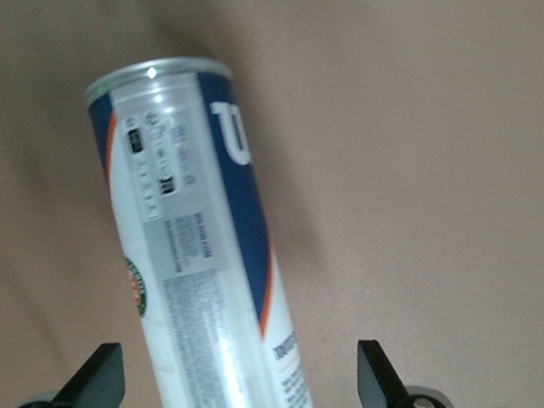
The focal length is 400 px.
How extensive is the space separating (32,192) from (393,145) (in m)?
0.224

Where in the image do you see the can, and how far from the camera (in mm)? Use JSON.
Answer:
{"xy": [205, 294], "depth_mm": 165}

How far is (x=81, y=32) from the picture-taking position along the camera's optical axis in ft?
0.796

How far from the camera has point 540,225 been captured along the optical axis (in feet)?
0.819

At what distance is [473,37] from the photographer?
0.812 feet

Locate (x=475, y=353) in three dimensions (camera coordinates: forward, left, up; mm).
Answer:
(249, -127, -94)

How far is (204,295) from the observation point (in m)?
0.165

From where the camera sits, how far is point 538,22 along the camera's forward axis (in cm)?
24.8

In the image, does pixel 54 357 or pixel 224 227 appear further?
pixel 54 357

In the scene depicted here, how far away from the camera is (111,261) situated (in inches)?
9.58

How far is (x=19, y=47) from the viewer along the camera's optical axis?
242mm

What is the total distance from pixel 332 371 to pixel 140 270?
5.62 inches

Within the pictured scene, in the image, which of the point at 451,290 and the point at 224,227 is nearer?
the point at 224,227

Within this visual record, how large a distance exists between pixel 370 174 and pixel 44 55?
0.703 ft

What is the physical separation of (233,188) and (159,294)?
0.179ft

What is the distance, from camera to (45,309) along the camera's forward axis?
242 millimetres

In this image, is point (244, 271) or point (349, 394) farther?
point (349, 394)

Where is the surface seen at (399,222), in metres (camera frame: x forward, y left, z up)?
(0.247, -0.079, -0.011)
